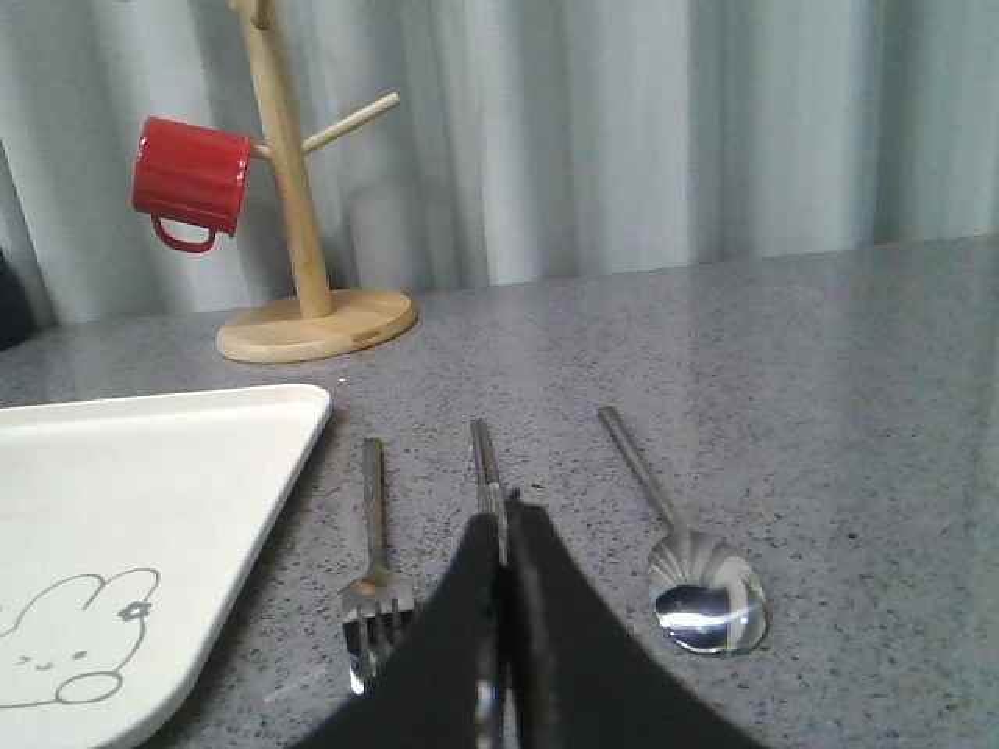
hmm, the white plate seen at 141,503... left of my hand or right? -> left
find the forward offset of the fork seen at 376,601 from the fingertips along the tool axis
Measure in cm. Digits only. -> 11.1
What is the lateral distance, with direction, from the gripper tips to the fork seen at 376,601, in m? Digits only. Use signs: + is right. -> -0.043
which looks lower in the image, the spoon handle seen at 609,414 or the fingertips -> The fingertips
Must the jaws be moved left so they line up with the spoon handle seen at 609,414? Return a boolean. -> False
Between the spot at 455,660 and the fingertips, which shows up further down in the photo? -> The spot at 455,660
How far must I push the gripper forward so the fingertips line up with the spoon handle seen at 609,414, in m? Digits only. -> 0.267
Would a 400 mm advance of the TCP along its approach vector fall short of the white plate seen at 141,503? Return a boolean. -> False
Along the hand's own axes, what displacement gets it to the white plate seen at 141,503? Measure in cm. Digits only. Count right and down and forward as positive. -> -16.9, 11.9, 21.4
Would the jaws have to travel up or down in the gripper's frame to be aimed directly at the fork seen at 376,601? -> down
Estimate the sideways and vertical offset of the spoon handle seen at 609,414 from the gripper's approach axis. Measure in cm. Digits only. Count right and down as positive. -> 5.5, 9.8
